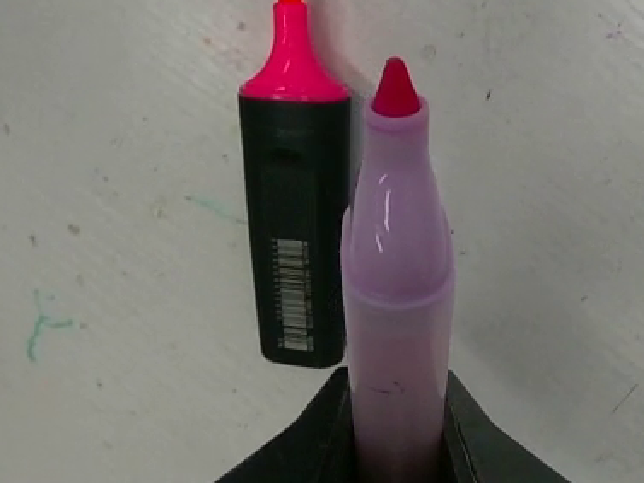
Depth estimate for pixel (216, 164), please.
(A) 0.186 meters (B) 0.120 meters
A
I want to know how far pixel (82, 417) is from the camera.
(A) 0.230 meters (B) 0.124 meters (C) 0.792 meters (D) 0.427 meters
A
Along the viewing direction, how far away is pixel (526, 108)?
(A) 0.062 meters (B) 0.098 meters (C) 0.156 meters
C
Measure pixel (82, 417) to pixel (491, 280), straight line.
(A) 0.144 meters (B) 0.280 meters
A
